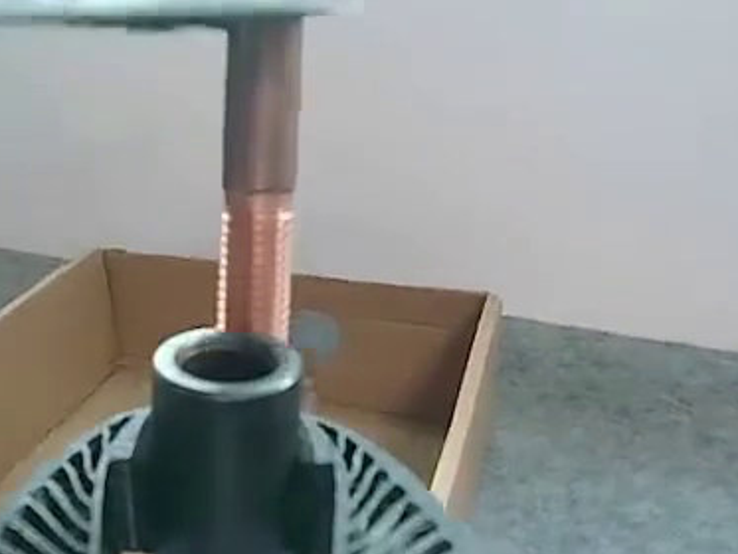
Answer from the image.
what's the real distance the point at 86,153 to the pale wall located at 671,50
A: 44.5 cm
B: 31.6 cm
B
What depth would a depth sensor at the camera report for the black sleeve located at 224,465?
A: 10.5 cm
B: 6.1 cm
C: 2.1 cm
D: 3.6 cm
A
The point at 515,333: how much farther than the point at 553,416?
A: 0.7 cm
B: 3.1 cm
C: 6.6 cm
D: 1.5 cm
C
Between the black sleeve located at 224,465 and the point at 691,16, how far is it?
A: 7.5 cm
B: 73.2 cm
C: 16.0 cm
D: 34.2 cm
D
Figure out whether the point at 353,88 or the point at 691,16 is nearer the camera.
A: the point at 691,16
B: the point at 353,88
A
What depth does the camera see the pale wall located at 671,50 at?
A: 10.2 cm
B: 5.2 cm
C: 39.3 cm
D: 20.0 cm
C
